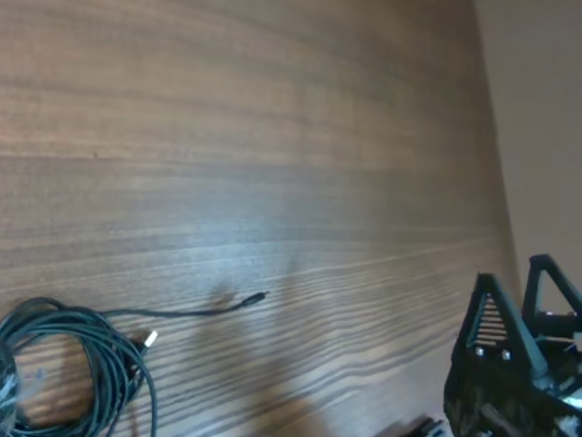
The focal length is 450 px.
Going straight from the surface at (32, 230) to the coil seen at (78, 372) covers 10.8 cm.
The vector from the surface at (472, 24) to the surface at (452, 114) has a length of 24.6 cm.
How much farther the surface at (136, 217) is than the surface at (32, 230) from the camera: 5.9 cm.
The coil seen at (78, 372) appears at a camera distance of 31.1 cm.
